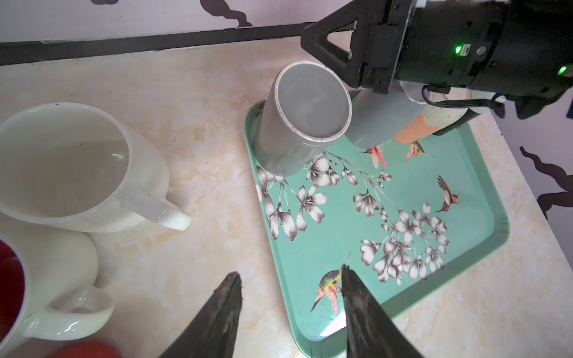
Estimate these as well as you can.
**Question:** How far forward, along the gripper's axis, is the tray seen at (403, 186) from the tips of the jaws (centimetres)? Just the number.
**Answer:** 22.6

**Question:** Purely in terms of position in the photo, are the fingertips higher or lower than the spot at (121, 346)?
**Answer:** higher

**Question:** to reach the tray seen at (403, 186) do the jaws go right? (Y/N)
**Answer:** Y

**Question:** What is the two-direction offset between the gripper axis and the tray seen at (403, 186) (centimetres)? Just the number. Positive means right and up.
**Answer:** 19.0, -8.3

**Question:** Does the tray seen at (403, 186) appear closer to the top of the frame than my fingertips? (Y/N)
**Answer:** Y

